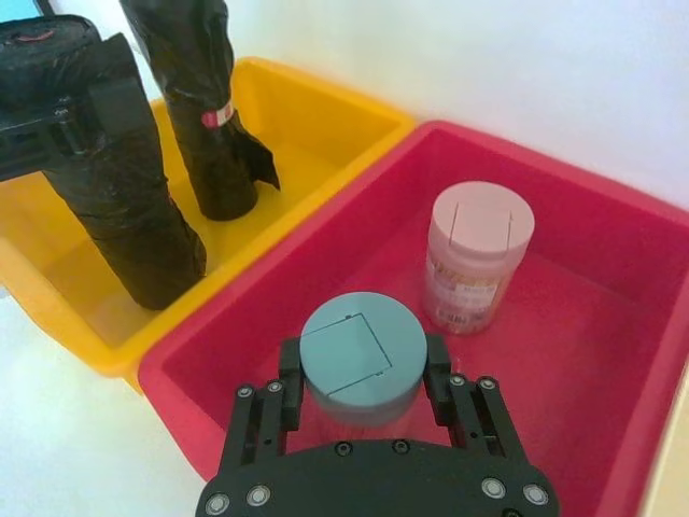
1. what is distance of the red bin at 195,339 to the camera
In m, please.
Around 0.186 meters.
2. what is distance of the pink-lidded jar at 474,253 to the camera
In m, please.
Around 0.198 meters.
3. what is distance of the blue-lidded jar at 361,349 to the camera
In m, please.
Around 0.154 meters.
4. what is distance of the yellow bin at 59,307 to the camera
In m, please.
Around 0.196 meters.
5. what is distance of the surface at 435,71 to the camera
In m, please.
Around 0.281 meters.
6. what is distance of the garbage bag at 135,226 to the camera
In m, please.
Around 0.214 meters.
